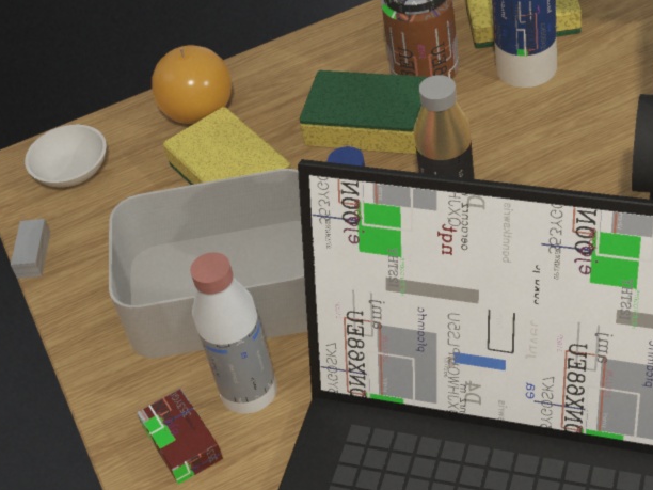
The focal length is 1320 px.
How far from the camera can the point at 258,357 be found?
1040mm

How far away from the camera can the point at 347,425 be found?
3.419ft

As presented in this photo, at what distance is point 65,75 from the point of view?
96.08 inches

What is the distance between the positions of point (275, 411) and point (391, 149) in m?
0.305

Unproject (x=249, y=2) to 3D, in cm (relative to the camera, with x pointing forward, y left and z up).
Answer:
(250.9, 14.6, 45.8)

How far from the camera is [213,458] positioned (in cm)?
104.5

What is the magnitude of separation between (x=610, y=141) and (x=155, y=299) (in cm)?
44.3

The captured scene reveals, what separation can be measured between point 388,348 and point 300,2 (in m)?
1.568

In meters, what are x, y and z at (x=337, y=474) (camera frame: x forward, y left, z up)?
(1.012, -0.009, -0.175)

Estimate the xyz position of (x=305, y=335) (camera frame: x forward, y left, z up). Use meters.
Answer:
(1.124, 0.018, -0.077)

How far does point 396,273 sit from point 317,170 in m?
0.098

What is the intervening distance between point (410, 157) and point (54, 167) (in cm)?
35.1

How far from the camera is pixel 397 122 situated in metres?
1.234

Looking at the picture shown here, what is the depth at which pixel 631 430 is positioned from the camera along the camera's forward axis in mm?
980

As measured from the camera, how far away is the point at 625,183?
1189 millimetres

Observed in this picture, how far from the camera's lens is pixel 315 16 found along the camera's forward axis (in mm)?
2452

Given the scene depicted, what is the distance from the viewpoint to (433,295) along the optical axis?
978 mm
